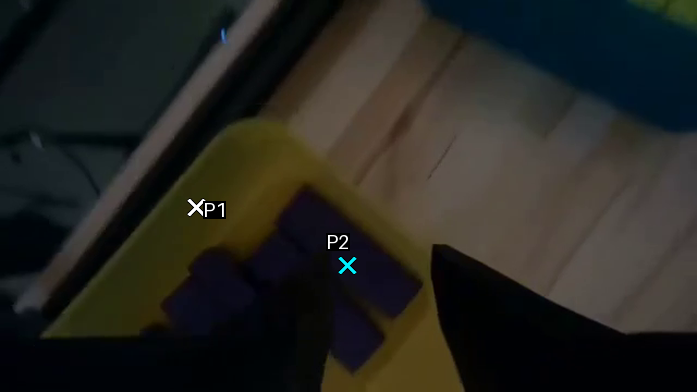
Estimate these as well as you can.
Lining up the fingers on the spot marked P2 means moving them 1 cm left and 3 cm down.
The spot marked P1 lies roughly 11 cm from the fingertips.
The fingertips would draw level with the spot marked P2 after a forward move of 4 cm.
